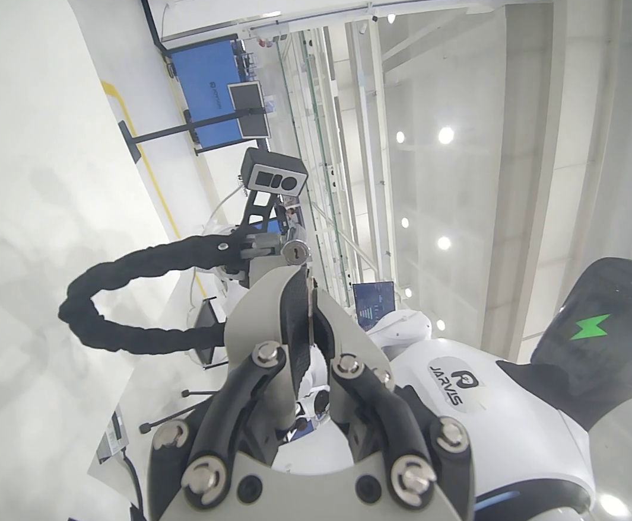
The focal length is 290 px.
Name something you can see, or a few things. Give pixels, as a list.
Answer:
- round keyhole (295, 252)
- key blade (311, 302)

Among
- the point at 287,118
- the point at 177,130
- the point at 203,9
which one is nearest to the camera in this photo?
the point at 177,130

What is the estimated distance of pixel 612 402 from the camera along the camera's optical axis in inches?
15.26

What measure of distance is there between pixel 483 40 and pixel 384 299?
4.110 metres

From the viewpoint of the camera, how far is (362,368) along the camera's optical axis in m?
0.083

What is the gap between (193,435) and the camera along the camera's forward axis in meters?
0.071

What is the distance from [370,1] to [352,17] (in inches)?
9.96

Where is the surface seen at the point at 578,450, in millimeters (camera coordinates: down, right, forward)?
(244, 342, 328)

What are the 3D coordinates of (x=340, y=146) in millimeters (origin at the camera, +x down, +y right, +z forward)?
(-2088, 445, 5367)

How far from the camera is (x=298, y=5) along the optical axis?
3.351 meters

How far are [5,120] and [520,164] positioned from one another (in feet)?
14.432

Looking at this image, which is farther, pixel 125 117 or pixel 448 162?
pixel 448 162

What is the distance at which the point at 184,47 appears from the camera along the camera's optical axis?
3492 mm

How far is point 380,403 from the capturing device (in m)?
0.073

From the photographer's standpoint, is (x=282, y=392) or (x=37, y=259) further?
(x=37, y=259)

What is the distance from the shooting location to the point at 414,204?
200.90 inches

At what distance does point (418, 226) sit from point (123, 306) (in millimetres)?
5236

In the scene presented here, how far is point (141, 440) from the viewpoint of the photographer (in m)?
1.455
